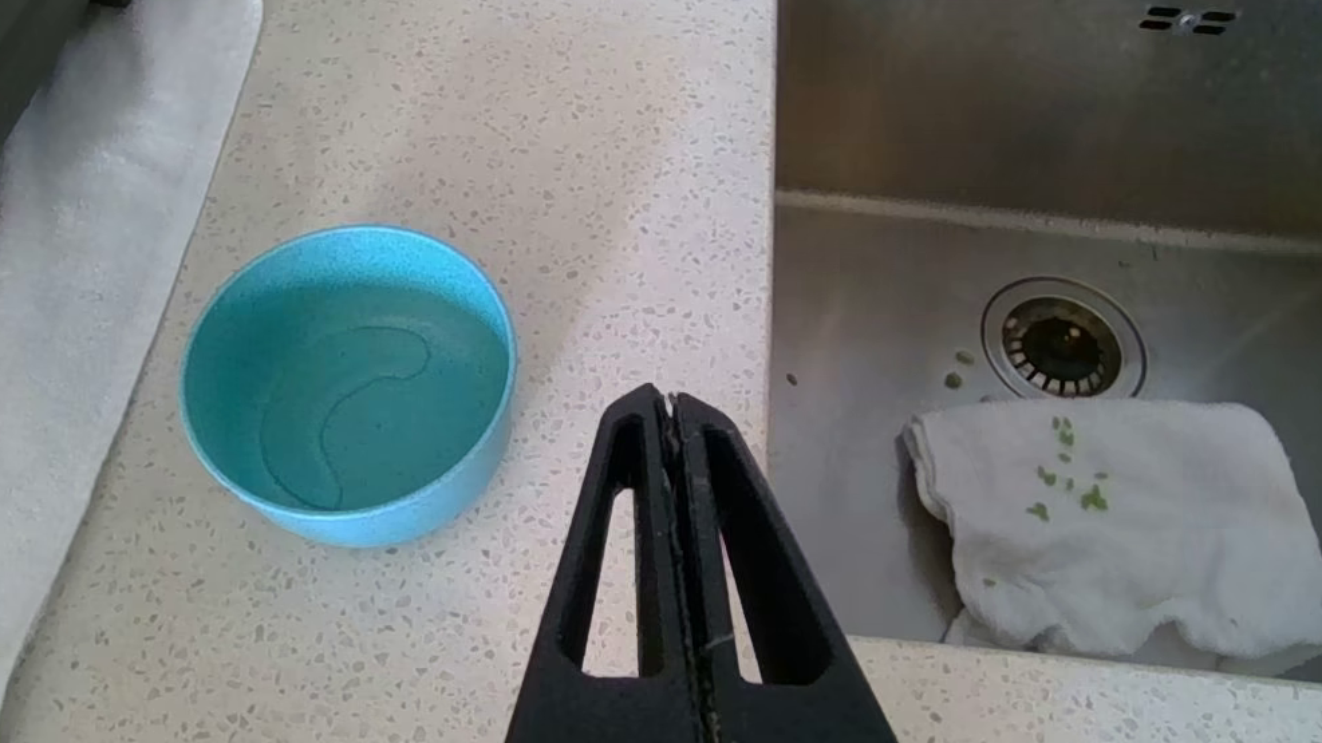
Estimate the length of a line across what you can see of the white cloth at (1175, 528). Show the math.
Actual span ≈ 26.8 cm
Edge pixels: (921, 504), (1321, 543)
Span in the image = √((1321 − 921)² + (543 − 504)²) = 402 px
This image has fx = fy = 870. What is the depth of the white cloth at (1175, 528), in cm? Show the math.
Distance from the camera = focal length × actual span / span in the image = 870 × 26.8 / 402 = 58.0 cm
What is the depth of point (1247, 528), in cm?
57.3
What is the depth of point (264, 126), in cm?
40.9
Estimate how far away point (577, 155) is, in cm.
40.4
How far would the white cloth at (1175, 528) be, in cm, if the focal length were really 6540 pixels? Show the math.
Distance from the camera = focal length × actual span / span in the image = 6540 × 26.8 / 402 = 436.0 cm
